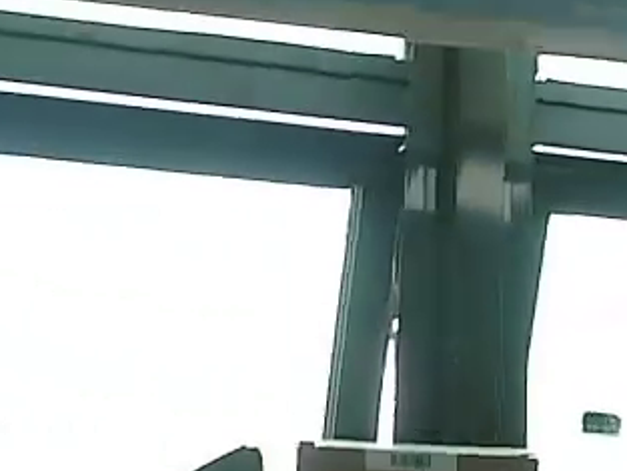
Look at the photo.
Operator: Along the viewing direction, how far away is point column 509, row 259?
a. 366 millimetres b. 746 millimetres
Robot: b. 746 millimetres
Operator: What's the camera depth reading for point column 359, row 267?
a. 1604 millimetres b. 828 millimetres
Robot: b. 828 millimetres
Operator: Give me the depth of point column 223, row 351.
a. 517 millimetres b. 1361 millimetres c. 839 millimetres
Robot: c. 839 millimetres
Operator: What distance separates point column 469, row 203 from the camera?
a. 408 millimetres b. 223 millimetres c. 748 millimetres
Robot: c. 748 millimetres
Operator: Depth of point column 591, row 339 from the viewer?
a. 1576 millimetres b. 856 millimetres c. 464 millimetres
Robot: b. 856 millimetres
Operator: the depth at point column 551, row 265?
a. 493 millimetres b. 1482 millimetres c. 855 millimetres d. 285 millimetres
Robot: c. 855 millimetres
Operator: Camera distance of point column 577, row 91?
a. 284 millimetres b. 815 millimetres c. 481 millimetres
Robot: b. 815 millimetres
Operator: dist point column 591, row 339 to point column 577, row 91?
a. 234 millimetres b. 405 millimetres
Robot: a. 234 millimetres
